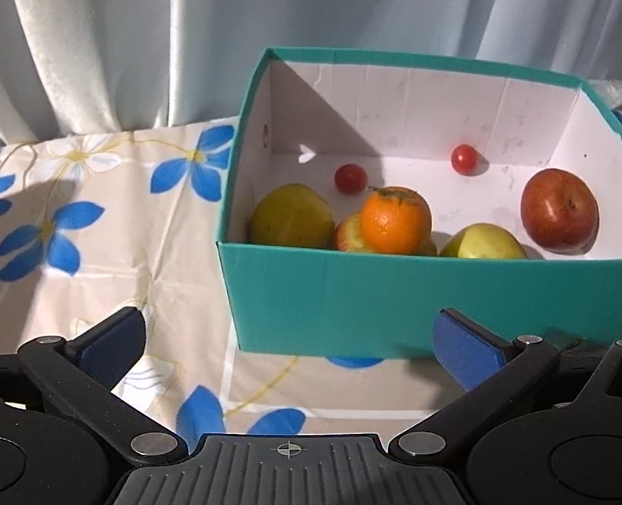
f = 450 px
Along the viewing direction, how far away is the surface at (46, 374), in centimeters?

7.7 cm.

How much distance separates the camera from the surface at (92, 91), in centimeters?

37.6 cm.

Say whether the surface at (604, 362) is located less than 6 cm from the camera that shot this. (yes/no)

No.

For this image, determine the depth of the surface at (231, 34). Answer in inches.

14.7 in.

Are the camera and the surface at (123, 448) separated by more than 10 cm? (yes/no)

No.

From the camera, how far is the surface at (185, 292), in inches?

12.4 in.

